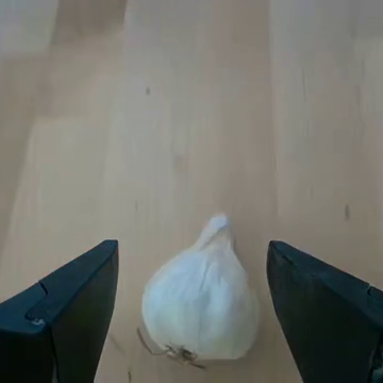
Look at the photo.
the depth at the whitish garlic bulb near (x=201, y=304) in centimeters? A rough figure will do. Reply in plain English.
Answer: Roughly 13 cm.
The whitish garlic bulb near (x=201, y=304): lateral and vertical shift needed to align the TCP in centimeters? A rough figure will do. Reply in plain English.
Answer: About 0 cm to the right and 3 cm down.
